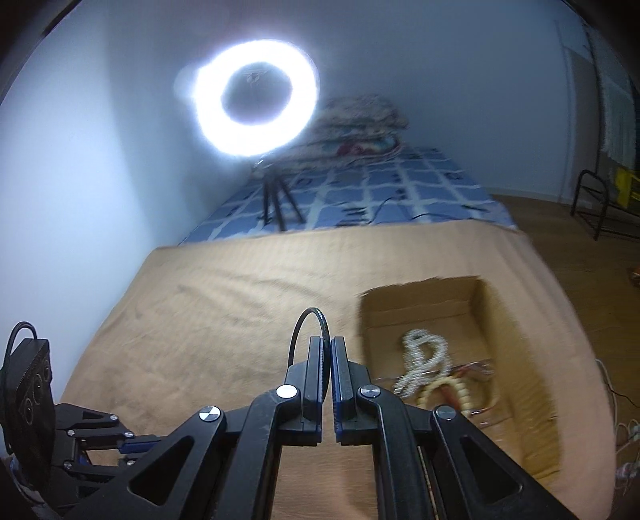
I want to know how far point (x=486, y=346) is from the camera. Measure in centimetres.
25.0
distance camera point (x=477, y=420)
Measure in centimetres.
18.6
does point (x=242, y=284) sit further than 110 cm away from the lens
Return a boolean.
False
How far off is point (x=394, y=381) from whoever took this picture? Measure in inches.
9.8
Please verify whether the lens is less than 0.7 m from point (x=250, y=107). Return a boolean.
True
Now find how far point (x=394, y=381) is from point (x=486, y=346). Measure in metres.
0.129
